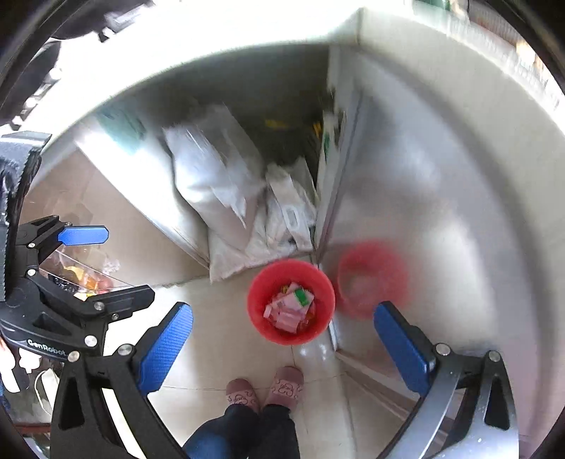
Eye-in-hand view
The spot at pixel (238, 275) is how far from the camera, in metres? Format: JSON
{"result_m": 0.782}
Depth reading at the spot at pixel (201, 94), in metres? Format: JSON
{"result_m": 0.319}
Ranking the spot at pixel (330, 294) and the spot at pixel (178, 187) by distance from the camera, which comes out farther? Format: JSON
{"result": "spot at pixel (330, 294)"}
How far from the camera would you say the spot at pixel (200, 208) is, in metres? Format: JSON
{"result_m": 0.474}
